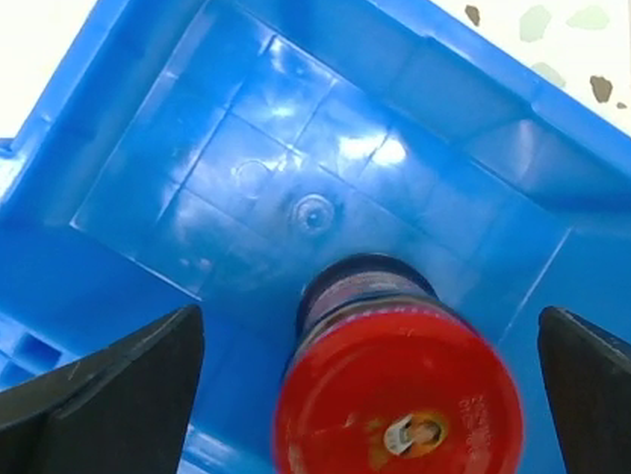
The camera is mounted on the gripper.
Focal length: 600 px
(1) Looking at this photo, what's the depth of point (162,152)?
[A] 0.281 meters [B] 0.199 meters
Solution: [A] 0.281 meters
(2) Tell me if point (259,208) is beyond 0.5 meters from the camera.
[A] Yes [B] No
Solution: [B] No
(3) Please report the distance between the lens and point (291,117).
[A] 0.279 meters [B] 0.790 meters [C] 0.559 meters [D] 0.395 meters
Solution: [A] 0.279 meters
(4) How far are point (332,106) and point (291,117) from each other, in metres?
Solution: 0.020 meters
(5) What distance separates point (362,323) from the camera?
[A] 0.226 meters [B] 0.147 meters
Solution: [B] 0.147 meters
(6) Could you estimate how far point (332,106) is from the camera?
[A] 0.279 meters [B] 0.152 meters
Solution: [A] 0.279 meters
(7) Point (58,336) closer than 0.08 meters to the lens?
[A] Yes [B] No
Solution: [B] No
